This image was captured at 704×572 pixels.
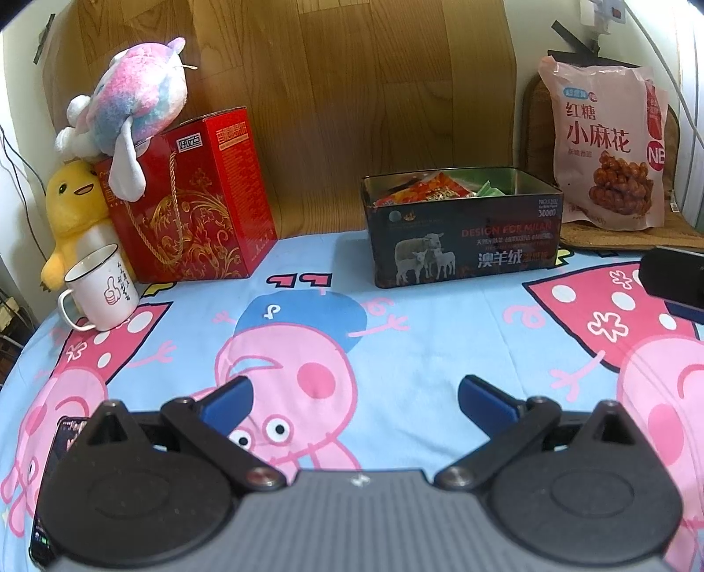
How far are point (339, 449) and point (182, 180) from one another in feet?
1.032

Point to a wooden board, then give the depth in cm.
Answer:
(352, 88), 34.7 cm

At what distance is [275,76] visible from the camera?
1.109 feet

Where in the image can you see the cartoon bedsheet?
(418, 347)

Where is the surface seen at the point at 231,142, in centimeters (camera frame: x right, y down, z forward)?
(-14.5, -18.0, 31.6)

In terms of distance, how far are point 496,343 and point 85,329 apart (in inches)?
18.12

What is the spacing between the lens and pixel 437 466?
17.1 centimetres

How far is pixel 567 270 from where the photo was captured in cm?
29.9

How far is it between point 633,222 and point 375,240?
1.231 ft

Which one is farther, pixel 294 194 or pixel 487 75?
pixel 294 194

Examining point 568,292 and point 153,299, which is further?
point 153,299

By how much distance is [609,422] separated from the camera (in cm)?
6.5

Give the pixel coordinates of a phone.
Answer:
(57, 444)

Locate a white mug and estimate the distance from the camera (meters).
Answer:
(104, 293), 0.305 meters

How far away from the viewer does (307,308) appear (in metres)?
0.308

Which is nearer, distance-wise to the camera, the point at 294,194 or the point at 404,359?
the point at 404,359

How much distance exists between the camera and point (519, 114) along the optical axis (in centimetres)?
36.4

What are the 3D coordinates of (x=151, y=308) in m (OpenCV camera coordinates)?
(-0.263, 0.007, 0.352)

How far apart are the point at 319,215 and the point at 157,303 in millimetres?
261

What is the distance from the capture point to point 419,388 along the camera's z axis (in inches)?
8.59

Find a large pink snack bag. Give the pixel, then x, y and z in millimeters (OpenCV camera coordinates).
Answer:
(610, 145), at (322, -202, 292)

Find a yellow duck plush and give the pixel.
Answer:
(73, 211)

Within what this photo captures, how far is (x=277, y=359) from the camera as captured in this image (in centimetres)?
25.9
